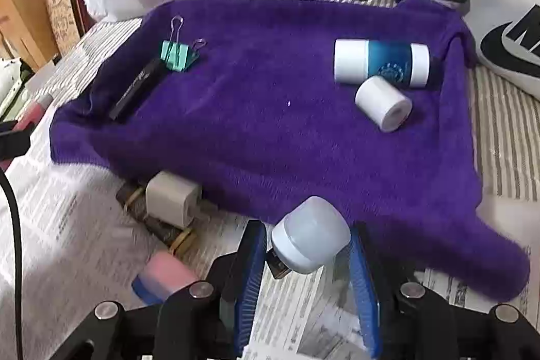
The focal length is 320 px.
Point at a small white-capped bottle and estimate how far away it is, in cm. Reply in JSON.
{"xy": [311, 238], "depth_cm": 10.5}
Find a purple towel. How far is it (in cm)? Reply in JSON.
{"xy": [280, 129], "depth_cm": 23.8}
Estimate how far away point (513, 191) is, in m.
0.194
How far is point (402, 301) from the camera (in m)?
0.074
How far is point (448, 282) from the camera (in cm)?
16.3
